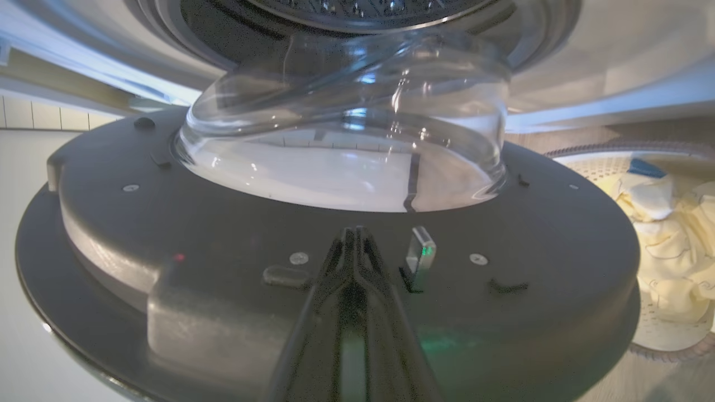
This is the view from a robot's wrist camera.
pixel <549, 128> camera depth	45 cm
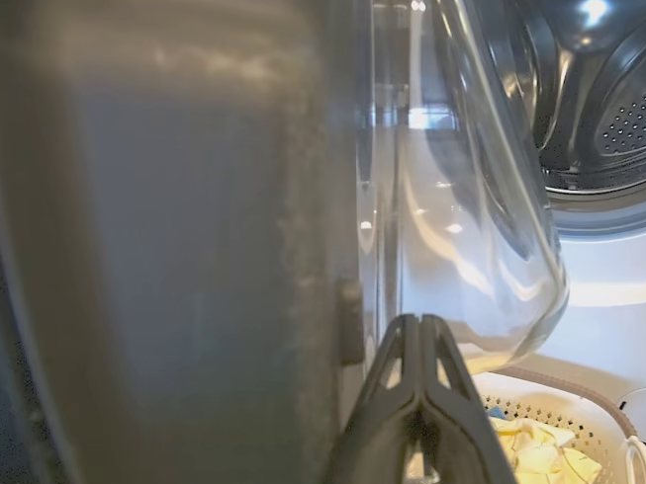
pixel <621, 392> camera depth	54 cm
